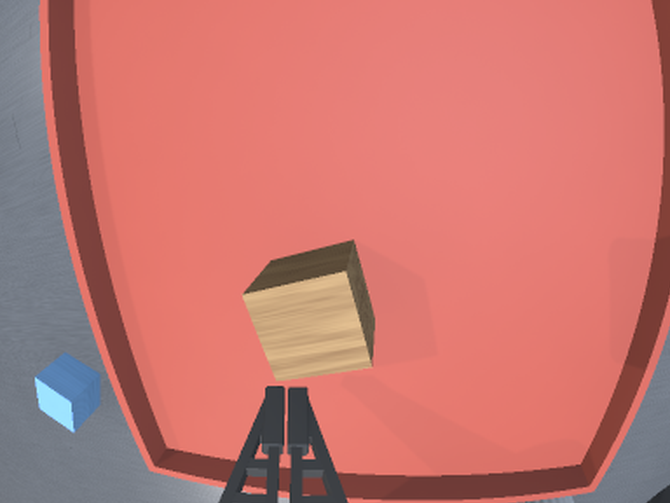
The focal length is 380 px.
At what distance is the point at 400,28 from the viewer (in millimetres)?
109

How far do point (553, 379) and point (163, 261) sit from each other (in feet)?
0.580

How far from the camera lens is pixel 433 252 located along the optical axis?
13.1 centimetres

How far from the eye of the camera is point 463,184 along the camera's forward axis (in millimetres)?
123

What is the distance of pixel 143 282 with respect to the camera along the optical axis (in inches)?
5.90

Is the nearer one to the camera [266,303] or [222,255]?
[266,303]

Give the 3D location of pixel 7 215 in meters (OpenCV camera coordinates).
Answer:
(-0.181, -0.025, 0.153)

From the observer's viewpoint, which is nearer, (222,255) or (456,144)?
(456,144)

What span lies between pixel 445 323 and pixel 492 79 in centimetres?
9.0

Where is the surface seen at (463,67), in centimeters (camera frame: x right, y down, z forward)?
(4.4, -6.1, 11.1)

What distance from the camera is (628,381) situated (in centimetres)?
12.7

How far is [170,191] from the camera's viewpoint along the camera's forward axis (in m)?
0.136

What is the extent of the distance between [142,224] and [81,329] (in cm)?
8.3

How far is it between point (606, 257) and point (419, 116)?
0.298 ft

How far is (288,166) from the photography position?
128mm

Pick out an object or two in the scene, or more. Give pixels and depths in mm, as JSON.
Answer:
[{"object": "tray", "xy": [395, 140], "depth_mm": 121}, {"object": "block", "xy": [313, 313], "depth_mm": 108}]

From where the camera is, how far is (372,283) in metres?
0.138
